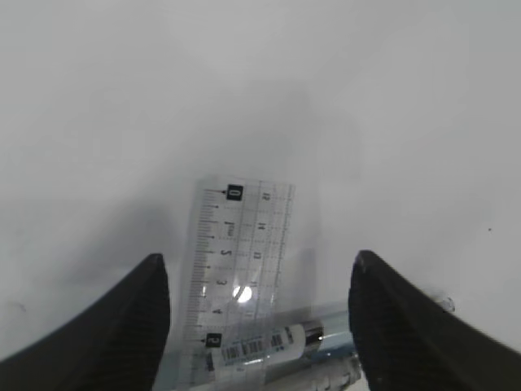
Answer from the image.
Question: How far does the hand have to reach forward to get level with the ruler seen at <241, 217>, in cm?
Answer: 2.3

